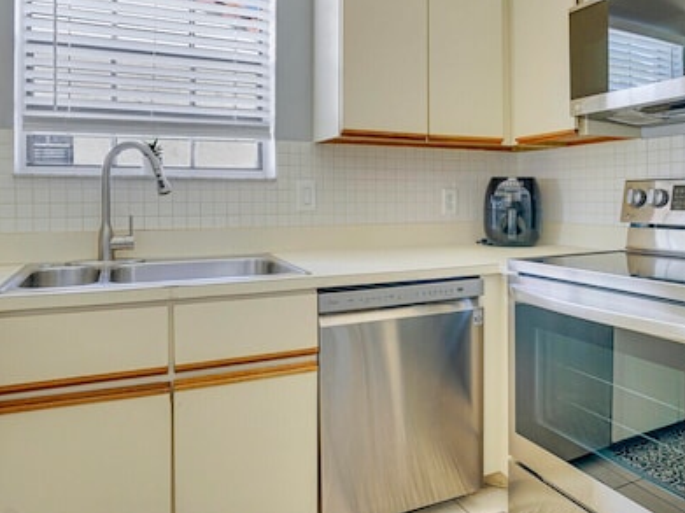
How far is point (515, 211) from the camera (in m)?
2.387
